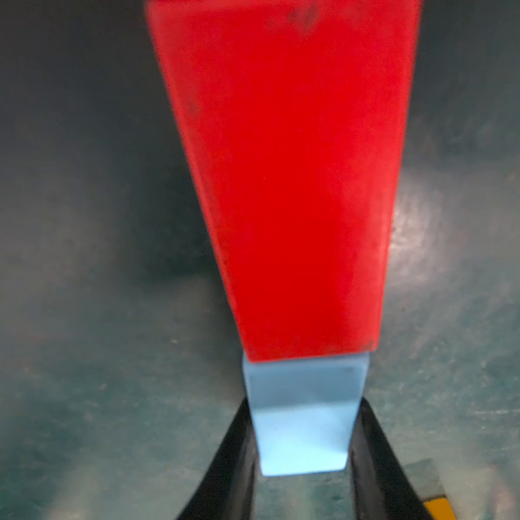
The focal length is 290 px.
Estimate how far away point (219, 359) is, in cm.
7.8
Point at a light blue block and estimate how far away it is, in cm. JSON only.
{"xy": [301, 432], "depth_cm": 8.4}
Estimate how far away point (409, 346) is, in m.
0.081
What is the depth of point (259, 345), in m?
0.062
